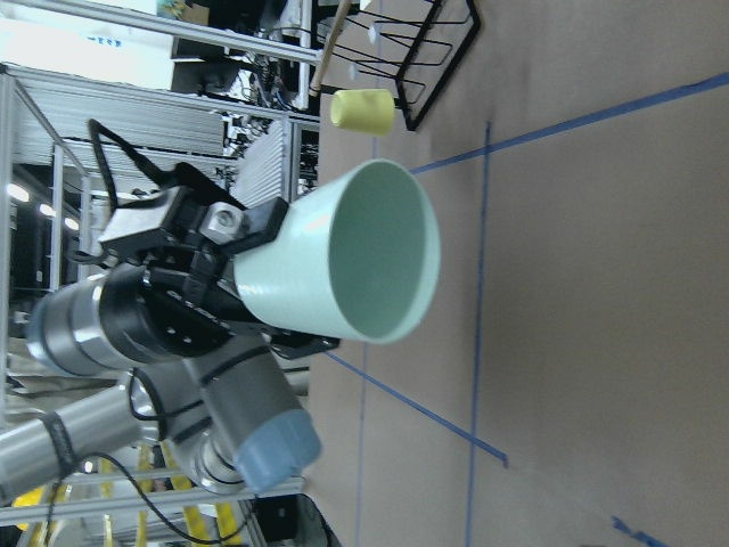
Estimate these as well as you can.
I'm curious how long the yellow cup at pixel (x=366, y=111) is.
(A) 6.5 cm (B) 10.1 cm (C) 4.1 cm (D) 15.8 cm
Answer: B
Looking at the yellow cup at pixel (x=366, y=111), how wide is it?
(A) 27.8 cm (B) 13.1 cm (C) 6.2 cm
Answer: C
